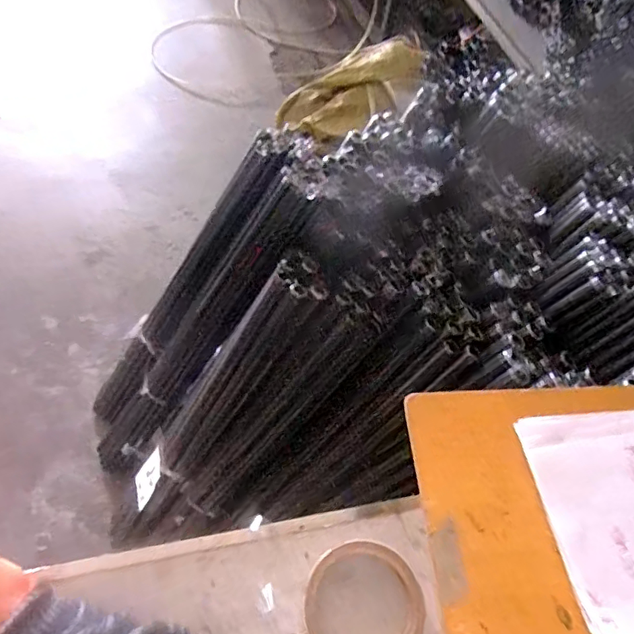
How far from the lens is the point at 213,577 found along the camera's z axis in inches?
15.77

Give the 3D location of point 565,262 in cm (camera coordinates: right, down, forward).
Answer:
(31.5, -6.9, 66.0)

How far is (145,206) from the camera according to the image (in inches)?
66.00

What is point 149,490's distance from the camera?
940 millimetres

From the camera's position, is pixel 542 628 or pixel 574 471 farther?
pixel 574 471

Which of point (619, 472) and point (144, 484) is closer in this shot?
point (619, 472)

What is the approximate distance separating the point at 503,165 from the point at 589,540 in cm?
56.1

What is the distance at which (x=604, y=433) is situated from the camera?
0.37 m

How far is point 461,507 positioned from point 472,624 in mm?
66

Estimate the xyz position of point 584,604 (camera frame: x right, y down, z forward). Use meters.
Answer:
(0.161, 0.173, 0.313)

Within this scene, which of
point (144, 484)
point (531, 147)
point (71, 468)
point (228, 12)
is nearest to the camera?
point (531, 147)

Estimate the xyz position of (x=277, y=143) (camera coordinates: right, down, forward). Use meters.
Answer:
(-0.052, -0.229, 0.686)

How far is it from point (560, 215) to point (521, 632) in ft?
1.82

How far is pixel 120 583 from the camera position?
1.283 feet

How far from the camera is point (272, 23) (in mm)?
2273

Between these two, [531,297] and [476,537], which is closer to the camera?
[476,537]

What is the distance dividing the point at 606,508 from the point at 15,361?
144.6 cm

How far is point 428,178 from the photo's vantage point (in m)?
0.71

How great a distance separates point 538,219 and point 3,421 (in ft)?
4.31

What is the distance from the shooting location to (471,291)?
0.68 metres

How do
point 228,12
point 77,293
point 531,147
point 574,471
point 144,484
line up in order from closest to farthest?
1. point 574,471
2. point 531,147
3. point 144,484
4. point 77,293
5. point 228,12

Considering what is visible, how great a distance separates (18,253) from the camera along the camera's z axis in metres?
1.54

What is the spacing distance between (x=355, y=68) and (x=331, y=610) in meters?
1.51
